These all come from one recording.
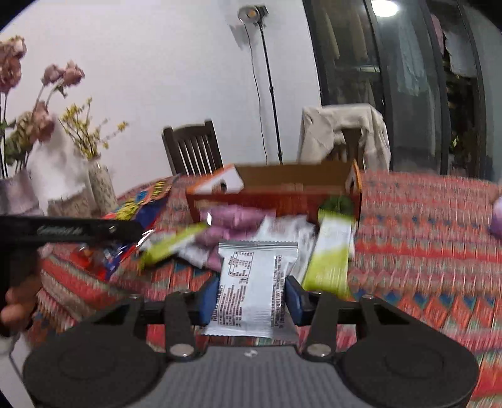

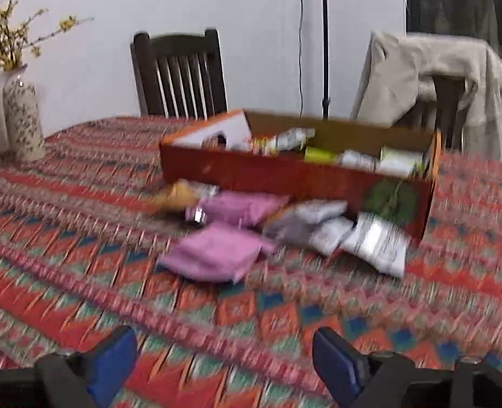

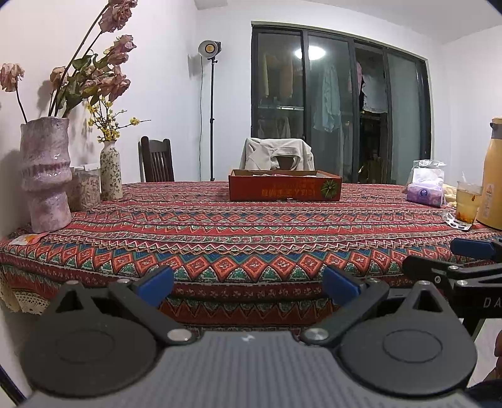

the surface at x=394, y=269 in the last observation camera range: 273mm.
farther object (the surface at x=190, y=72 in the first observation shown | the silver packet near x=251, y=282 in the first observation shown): The surface at x=190, y=72 in the first observation shown.
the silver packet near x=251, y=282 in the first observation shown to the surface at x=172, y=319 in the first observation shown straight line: 65mm.
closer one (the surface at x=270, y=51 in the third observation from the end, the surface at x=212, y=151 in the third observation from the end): The surface at x=212, y=151 in the third observation from the end.
